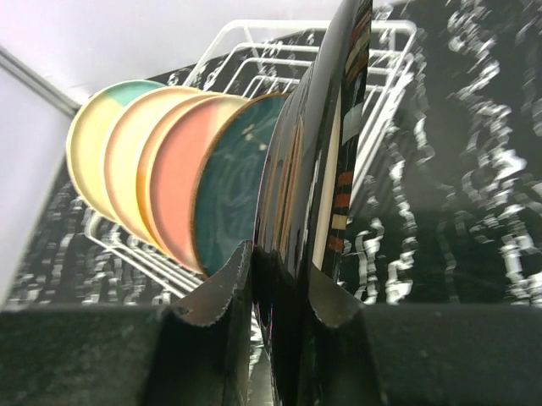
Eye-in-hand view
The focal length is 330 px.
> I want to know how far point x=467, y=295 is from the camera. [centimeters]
about 34.8 cm
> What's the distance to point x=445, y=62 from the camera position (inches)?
about 19.1 in
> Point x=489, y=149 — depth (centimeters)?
about 40.6 cm
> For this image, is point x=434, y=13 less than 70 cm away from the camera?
yes
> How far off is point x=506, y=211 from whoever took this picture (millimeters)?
about 368 mm
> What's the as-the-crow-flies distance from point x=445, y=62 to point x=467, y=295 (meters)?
about 0.341 m
